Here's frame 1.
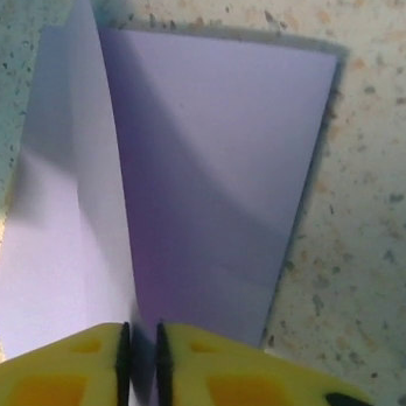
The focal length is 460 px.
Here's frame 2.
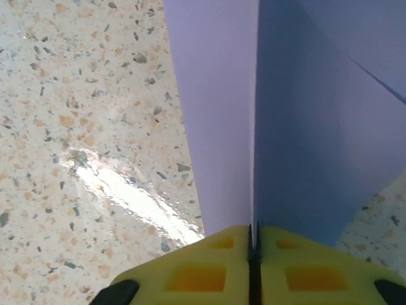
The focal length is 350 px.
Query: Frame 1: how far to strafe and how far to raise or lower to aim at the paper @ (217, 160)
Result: Right by 1.8 cm, up by 2.6 cm.
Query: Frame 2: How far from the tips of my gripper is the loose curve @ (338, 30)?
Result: Approximately 6.6 cm.
